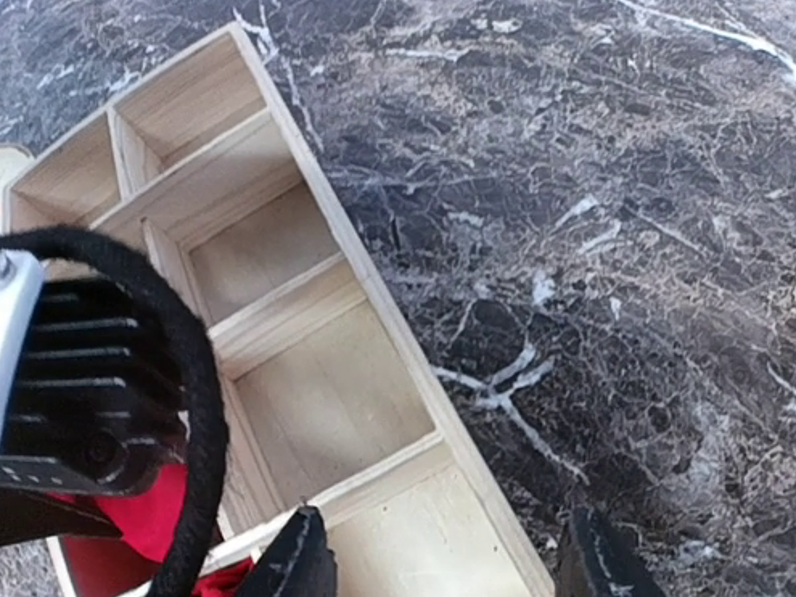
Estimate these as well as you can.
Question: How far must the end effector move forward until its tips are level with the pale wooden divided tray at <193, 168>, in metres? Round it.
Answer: 0.16 metres.

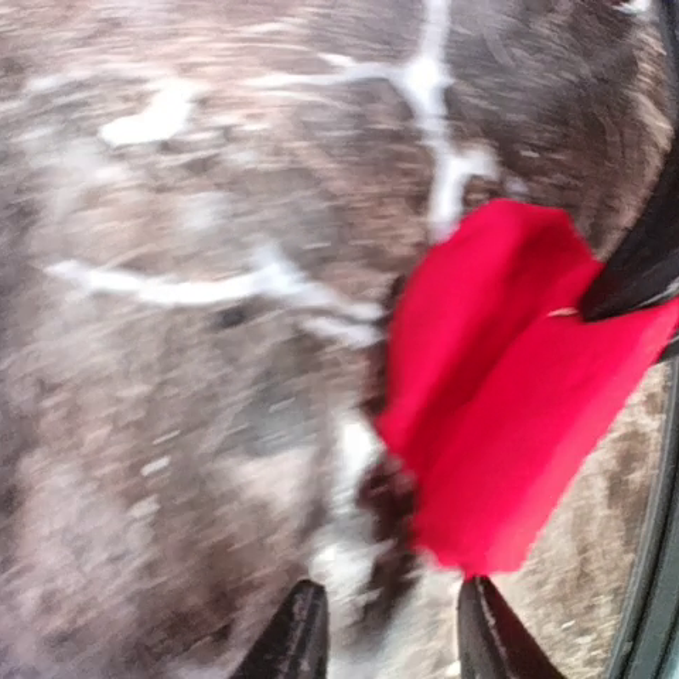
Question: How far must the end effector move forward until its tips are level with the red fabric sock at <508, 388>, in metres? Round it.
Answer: 0.02 metres.

